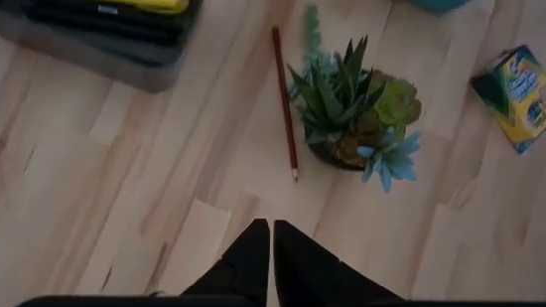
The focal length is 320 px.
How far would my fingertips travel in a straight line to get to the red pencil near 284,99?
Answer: 0.270 m
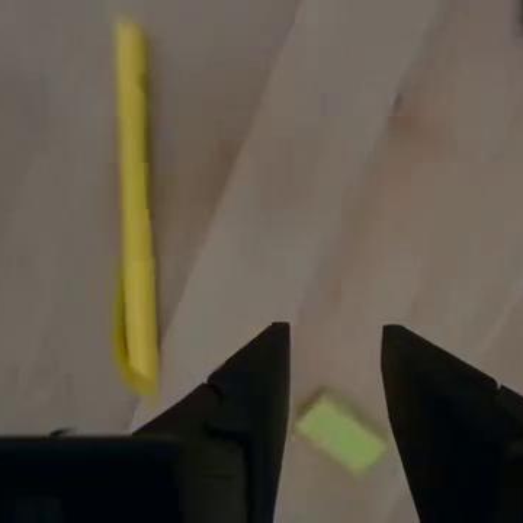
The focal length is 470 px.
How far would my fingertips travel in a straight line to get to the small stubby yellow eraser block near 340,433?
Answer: 0.129 m
